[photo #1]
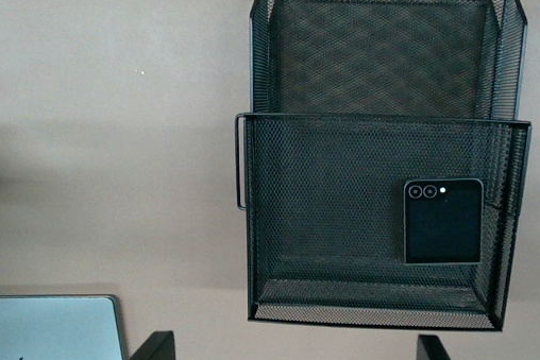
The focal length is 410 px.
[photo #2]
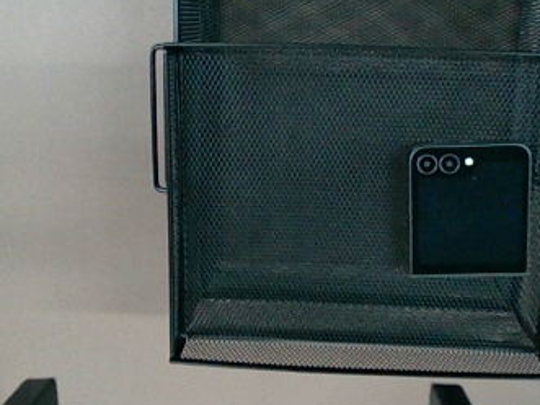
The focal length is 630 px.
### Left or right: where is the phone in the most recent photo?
right

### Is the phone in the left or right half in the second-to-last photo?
right

